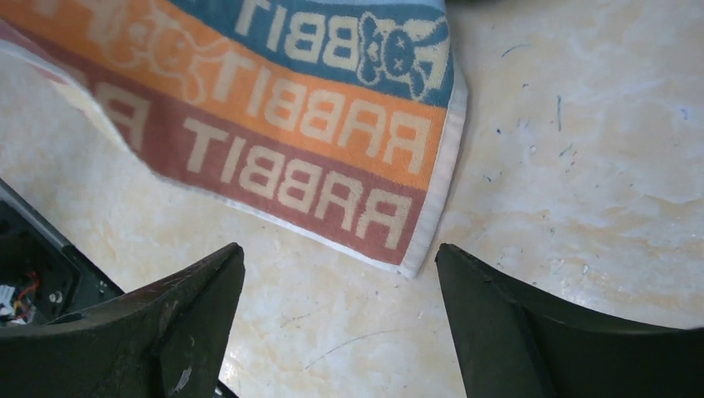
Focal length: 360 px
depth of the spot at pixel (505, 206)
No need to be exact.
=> 25cm
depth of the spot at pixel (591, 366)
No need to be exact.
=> 6cm
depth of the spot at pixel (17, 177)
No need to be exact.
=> 48cm
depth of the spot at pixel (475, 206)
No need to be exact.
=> 26cm
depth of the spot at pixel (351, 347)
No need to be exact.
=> 29cm
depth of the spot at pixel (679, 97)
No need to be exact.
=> 21cm
